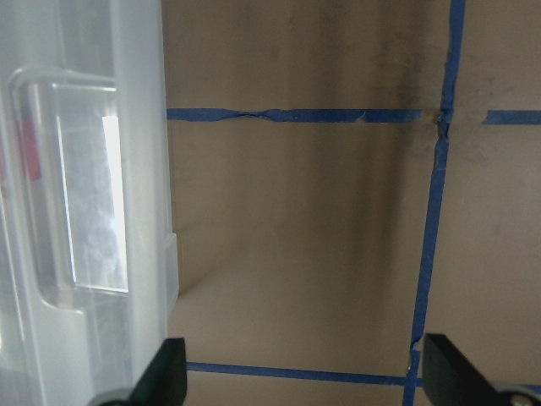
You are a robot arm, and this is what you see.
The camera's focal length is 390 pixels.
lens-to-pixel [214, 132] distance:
31.1 cm.
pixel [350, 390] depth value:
36.9 cm.
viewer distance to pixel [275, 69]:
29.2 cm.
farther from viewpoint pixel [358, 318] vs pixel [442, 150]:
Pixel [358, 318].
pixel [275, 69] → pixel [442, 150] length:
14.0 cm.
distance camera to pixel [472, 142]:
29.3 cm.
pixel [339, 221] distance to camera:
32.2 cm.
